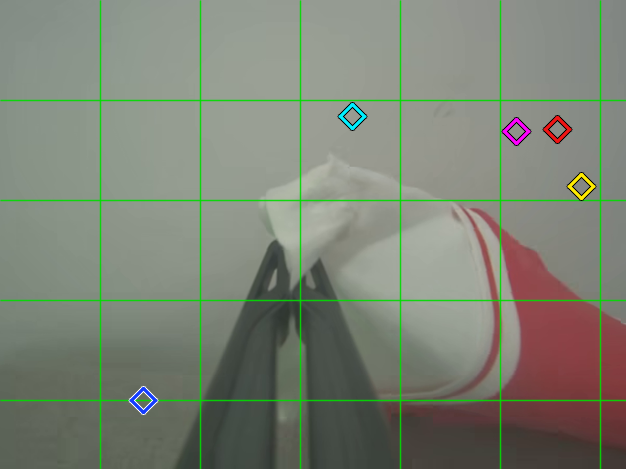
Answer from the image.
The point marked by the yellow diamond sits 358 millimetres from the camera.
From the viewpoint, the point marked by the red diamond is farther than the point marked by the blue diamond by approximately 54 millimetres.
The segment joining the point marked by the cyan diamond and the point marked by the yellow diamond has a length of 273 millimetres.
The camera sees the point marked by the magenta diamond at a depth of 337 millimetres.
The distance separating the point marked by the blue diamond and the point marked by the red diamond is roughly 489 millimetres.
